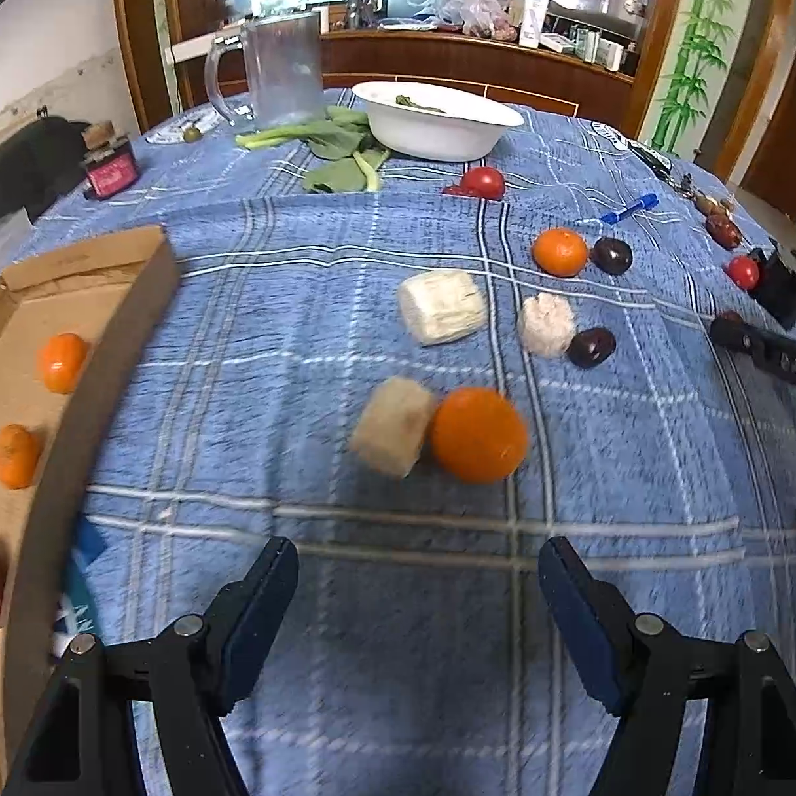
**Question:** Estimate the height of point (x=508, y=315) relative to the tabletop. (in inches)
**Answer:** It's 0.0 in up.

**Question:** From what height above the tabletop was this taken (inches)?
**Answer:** The camera is at 5.7 in.

